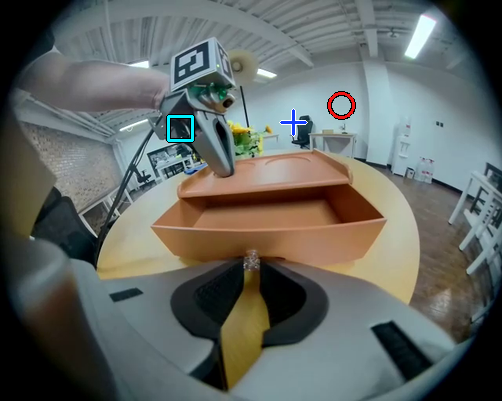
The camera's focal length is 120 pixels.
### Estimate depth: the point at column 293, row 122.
The distance from the camera to the point at column 293, row 122 comes out to 317.0 cm.

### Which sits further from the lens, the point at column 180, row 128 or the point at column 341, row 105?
Between the point at column 180, row 128 and the point at column 341, row 105, the one that lies farther from the camera is the point at column 341, row 105.

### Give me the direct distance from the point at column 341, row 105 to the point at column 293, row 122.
Measured in 3D, the distance from the point at column 341, row 105 to the point at column 293, row 122 is 145.3 cm.

